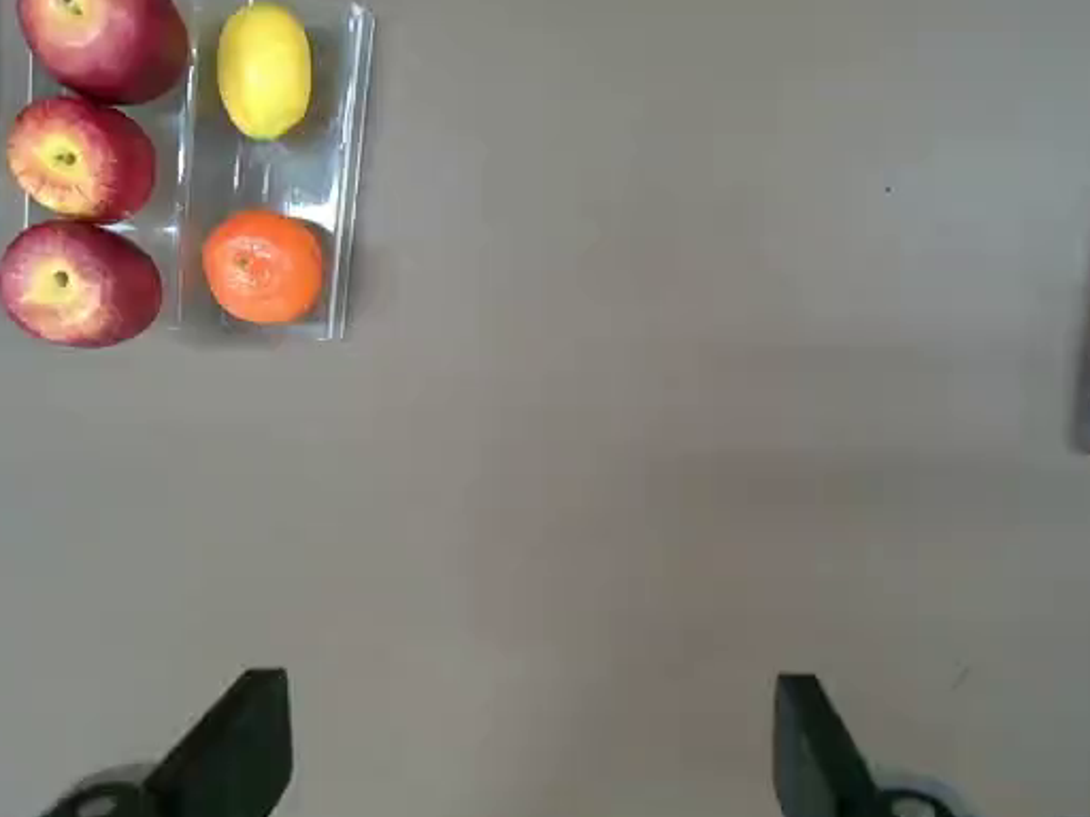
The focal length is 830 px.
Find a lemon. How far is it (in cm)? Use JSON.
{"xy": [262, 69], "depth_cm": 50.1}
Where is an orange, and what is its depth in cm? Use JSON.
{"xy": [262, 267], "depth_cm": 52.4}
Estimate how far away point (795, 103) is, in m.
0.59
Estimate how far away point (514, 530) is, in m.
0.65
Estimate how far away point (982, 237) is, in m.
0.61
